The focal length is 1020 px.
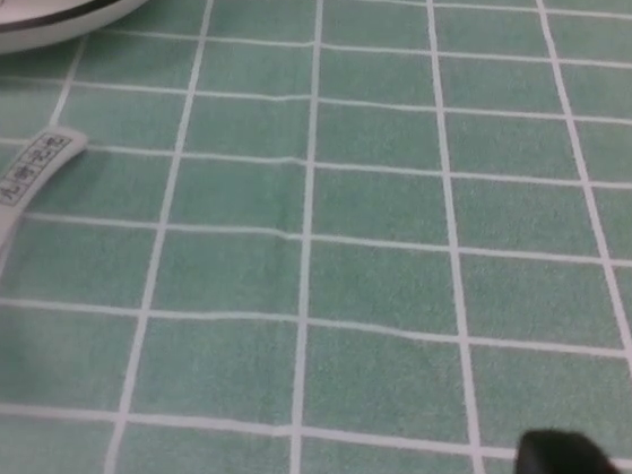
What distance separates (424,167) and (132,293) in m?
0.118

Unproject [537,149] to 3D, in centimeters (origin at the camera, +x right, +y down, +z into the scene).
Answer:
(8.1, -3.2, 38.0)

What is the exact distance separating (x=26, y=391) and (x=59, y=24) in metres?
0.159

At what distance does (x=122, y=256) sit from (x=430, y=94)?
0.479ft

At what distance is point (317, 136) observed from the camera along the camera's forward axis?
37.7cm

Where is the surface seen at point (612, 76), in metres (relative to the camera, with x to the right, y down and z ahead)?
(0.118, -0.064, 0.420)

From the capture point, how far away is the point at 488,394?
29.2 cm

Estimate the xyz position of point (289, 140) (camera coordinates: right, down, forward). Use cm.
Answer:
(-1.0, -3.5, 37.3)

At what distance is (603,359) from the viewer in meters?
0.306

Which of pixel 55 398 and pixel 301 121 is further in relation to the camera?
pixel 301 121

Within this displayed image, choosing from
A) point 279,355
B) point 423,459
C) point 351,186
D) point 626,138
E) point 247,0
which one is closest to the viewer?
point 423,459

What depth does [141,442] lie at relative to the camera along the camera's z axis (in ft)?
0.884

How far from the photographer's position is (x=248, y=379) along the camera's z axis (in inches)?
11.37

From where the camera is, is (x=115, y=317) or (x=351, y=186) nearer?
(x=115, y=317)

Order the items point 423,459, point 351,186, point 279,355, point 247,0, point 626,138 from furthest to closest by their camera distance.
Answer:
1. point 247,0
2. point 626,138
3. point 351,186
4. point 279,355
5. point 423,459

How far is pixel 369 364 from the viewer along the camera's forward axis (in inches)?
11.68

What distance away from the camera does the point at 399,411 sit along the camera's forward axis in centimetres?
28.5

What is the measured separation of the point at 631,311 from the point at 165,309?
142 millimetres

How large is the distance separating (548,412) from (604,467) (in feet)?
0.637

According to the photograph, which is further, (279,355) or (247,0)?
(247,0)

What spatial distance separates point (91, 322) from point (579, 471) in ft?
0.722

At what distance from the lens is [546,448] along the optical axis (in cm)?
10.4

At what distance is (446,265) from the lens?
1.083 ft
